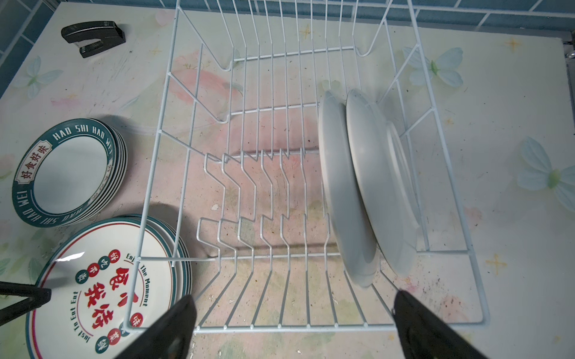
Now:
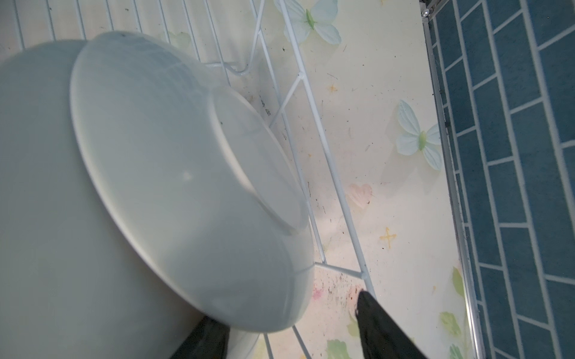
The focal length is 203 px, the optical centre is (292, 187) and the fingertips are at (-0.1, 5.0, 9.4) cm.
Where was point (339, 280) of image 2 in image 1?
[435, 285]
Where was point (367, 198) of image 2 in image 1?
[475, 220]
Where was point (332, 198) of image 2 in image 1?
[437, 212]
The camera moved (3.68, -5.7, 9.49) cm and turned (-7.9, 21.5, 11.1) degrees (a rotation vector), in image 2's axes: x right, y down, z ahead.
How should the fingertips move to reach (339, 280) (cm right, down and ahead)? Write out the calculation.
Match in image 1: (435, 285)
Lens distortion: small
Without the rotation = (435, 285) rotated by (7.9, -21.5, -11.1) degrees = (348, 223)
Disparity in y = 223 − 280 = -57 px
Pixels from centre = 223 − 187 = 36 px
Depth = (focal length × move down − pixels from centre × move ahead) ÷ disparity = (203 × (-5.7) − 36 × 9.49) ÷ (-57) = (-1157.1 − 341.64) ÷ (-57) = -1498.74 ÷ (-57) = 26.3 cm
Right of the camera ≈ 6.1 cm
Down from the camera ≈ 11.3 cm
Offset = (right, down, depth) − fingertips = (6.1, 11.3, 26.3) − (-0.1, 5.0, 9.4) = (6.2, 6.3, 16.9) cm
Would closing now pinch that exact spot? no
